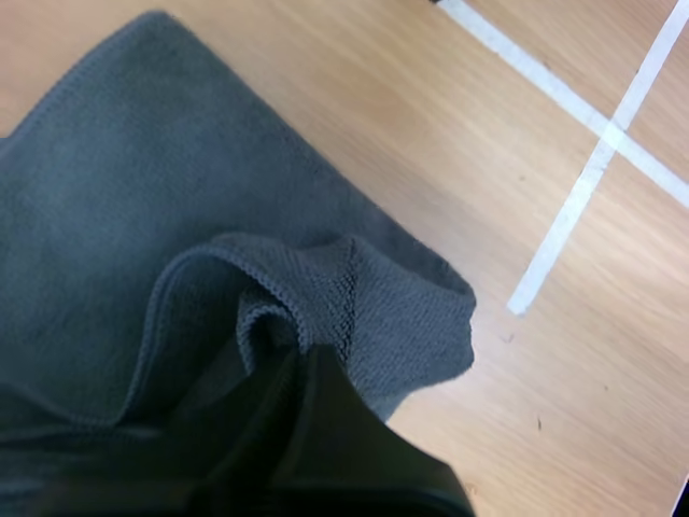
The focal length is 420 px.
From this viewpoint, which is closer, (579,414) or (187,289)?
(187,289)

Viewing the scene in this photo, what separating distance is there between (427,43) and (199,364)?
0.187 metres

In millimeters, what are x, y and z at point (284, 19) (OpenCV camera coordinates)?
(-32, -112, 196)

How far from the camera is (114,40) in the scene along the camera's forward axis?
0.166m

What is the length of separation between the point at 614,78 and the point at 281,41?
0.187 meters

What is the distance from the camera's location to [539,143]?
224mm

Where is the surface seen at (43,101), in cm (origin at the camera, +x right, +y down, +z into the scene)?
(-12.0, -6.1, 16.1)

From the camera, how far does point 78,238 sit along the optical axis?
0.541ft

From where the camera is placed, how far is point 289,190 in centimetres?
18.7

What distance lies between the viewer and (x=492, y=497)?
0.697ft

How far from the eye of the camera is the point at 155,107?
17.0cm

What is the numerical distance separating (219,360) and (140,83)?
0.384 feet

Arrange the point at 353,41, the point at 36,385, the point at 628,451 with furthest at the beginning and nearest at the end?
the point at 628,451 → the point at 353,41 → the point at 36,385

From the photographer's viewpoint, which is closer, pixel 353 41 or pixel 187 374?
pixel 187 374

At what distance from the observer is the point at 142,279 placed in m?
0.171

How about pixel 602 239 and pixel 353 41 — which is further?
pixel 602 239

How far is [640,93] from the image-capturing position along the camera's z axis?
24.0 centimetres

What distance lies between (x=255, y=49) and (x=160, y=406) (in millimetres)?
161

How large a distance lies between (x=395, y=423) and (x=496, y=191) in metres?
0.128

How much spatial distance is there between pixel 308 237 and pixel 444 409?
109 mm

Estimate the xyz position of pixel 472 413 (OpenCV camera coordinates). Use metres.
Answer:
(0.061, 0.079, 0.211)

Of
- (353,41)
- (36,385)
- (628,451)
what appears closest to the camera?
(36,385)

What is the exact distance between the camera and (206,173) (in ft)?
0.581
